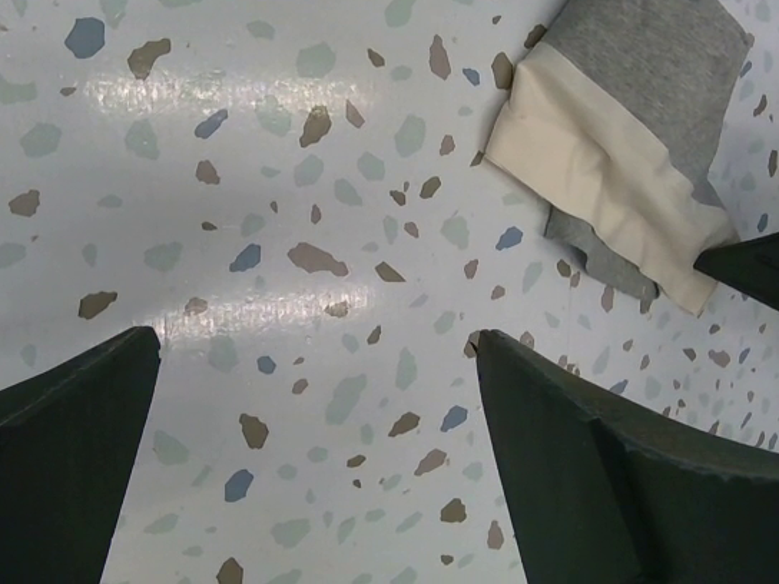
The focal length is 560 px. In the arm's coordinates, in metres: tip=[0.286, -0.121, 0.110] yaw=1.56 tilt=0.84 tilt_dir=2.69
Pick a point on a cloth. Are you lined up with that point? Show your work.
Cloth: at (610, 123)
Going straight down, the gripper lands at: (224, 281)
Offset right in the picture ≈ 0.191 m
Offset up in the picture ≈ 0.072 m
Picture right, in the arm's axes = (cos(yaw), sin(yaw)) = (cos(1.56), sin(1.56)) = (0.011, 1.000)
Picture up, in the arm's axes = (-sin(yaw), cos(yaw)) = (-1.000, 0.011)
Move = offset right × picture right + offset up × picture up = 0.191 × (0.011, 1.000) + 0.072 × (-1.000, 0.011) = (-0.070, 0.192) m
Target = tip + move = (0.286, -0.121) + (-0.070, 0.192) = (0.216, 0.071) m
Distance to move = √((-0.070)² + 0.192²) = 0.204 m
Lined up (within 0.02 m)? 0.204 ≥ 0.02, so no
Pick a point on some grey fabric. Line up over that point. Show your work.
Grey fabric: at (668, 52)
Going straight down, the gripper lands at: (224, 281)
Offset right in the picture ≈ 0.207 m
Offset up in the picture ≈ 0.106 m
Picture right, in the arm's axes = (cos(yaw), sin(yaw)) = (cos(1.56), sin(1.56)) = (0.011, 1.000)
Picture up, in the arm's axes = (-sin(yaw), cos(yaw)) = (-1.000, 0.011)
Move = offset right × picture right + offset up × picture up = 0.207 × (0.011, 1.000) + 0.106 × (-1.000, 0.011) = (-0.104, 0.208) m
Target = tip + move = (0.286, -0.121) + (-0.104, 0.208) = (0.182, 0.087) m
Distance to move = √((-0.104)² + 0.208²) = 0.233 m
Already lined up (within 0.02 m)? 0.233 ≥ 0.02, so no
